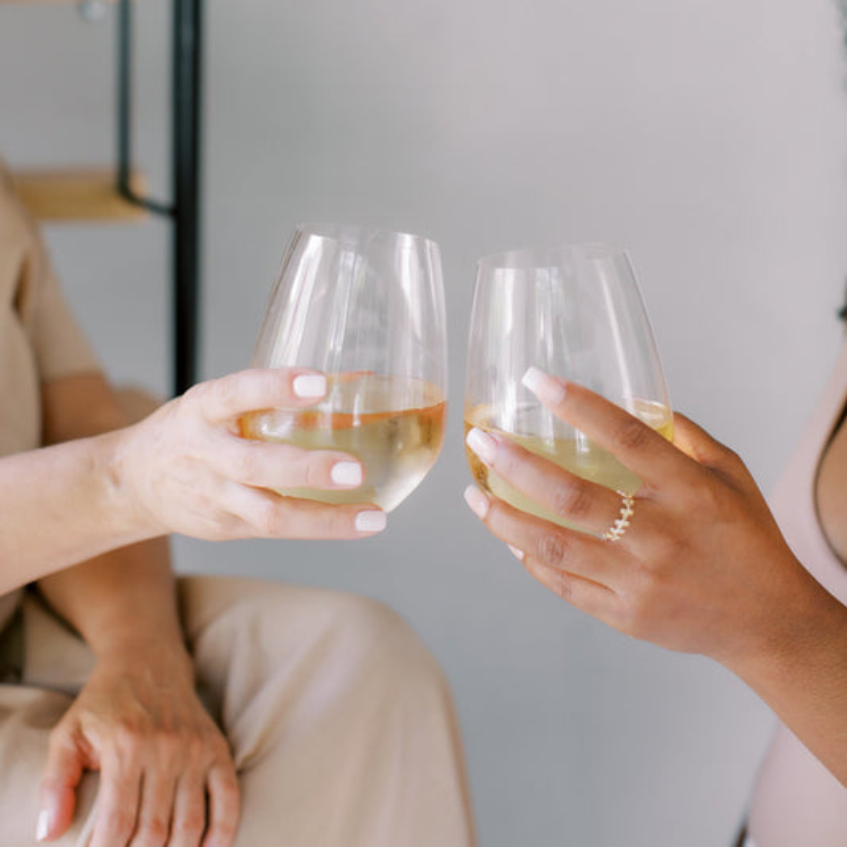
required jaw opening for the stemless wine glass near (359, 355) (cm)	8.2
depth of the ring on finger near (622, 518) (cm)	58.4
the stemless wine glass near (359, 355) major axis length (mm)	119
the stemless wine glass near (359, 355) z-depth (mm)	634
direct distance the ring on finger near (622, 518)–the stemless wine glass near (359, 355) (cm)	13.4
